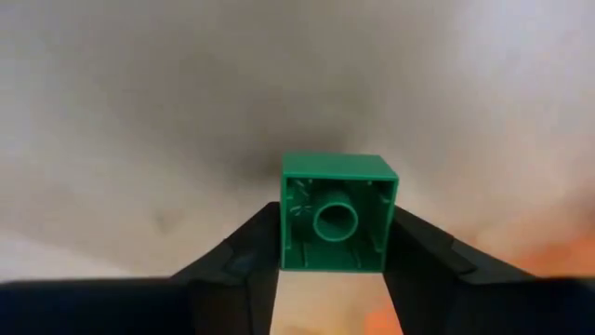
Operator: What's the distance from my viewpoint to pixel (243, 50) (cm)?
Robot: Roughly 8.5 centimeters.
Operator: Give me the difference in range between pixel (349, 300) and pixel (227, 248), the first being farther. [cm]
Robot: Roughly 13.1 centimeters.
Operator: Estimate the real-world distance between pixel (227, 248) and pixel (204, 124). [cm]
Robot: Roughly 4.8 centimeters.
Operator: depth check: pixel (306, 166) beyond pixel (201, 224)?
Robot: No.
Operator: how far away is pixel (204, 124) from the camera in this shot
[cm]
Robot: Roughly 10.0 centimeters.
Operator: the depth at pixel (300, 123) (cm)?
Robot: Roughly 10.2 centimeters.
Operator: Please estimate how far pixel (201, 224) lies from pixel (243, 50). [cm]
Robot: Roughly 8.4 centimeters.
